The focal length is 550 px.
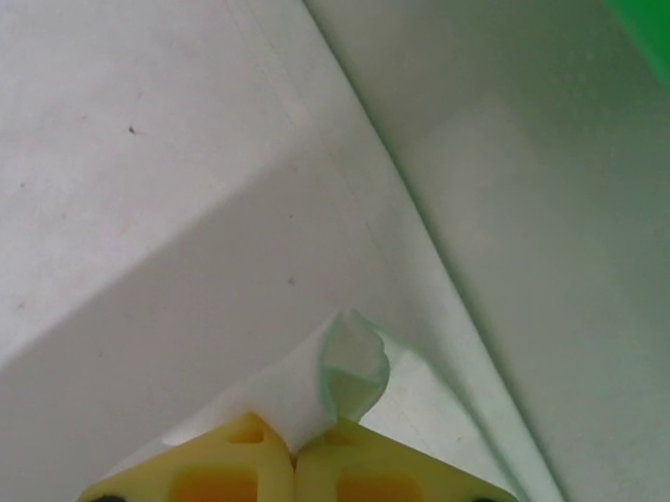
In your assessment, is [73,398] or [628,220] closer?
[628,220]

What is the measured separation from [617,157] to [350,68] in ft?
0.239

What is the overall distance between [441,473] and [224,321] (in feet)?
0.376

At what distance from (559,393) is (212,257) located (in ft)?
0.348

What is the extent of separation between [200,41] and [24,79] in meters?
0.077

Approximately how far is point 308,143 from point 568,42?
72 millimetres

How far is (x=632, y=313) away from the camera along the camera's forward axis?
0.459ft

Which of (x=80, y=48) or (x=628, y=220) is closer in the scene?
(x=628, y=220)

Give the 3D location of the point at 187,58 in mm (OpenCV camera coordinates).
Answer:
(-48, -62, 173)

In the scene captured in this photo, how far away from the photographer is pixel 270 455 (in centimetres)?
7.5

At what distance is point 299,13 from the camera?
0.526 feet

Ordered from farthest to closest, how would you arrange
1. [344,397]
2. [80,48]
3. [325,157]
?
[80,48], [325,157], [344,397]

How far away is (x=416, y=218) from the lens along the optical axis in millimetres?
154

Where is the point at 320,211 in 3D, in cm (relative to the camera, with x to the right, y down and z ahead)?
(-0.4, -1.2, 16.2)

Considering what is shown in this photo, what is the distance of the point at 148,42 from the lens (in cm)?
17.7

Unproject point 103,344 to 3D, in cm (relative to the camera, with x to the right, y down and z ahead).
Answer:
(-8.3, 3.3, 19.1)

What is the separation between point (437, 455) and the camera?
0.157m

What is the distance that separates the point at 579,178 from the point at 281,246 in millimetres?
83

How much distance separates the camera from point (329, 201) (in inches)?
6.36

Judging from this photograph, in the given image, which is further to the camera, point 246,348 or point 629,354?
point 246,348

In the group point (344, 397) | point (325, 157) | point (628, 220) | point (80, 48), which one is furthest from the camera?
point (80, 48)

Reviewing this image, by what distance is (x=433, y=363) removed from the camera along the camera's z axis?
0.510 ft

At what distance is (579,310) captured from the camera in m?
0.143
